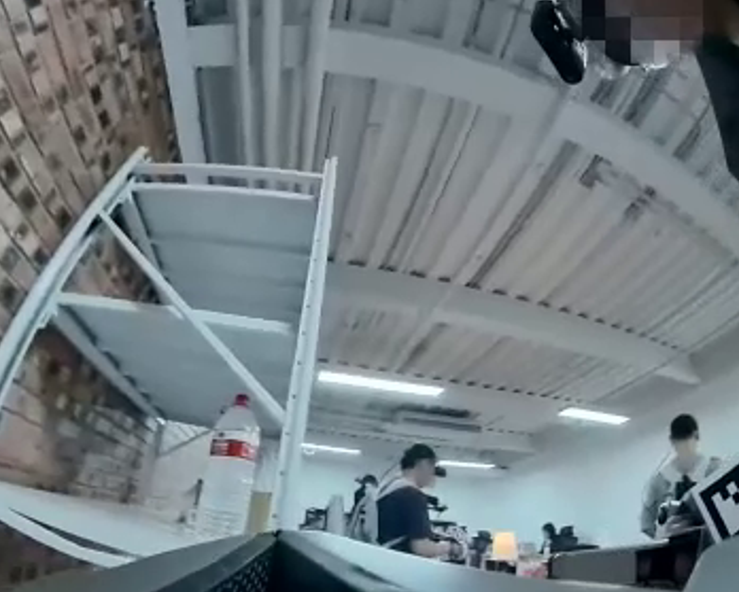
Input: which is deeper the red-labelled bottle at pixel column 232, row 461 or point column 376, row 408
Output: point column 376, row 408
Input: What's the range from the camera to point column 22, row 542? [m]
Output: 0.327
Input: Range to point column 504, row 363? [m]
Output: 3.825
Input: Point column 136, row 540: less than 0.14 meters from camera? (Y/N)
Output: N
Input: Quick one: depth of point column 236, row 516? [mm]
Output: 515
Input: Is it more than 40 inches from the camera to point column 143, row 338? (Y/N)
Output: N
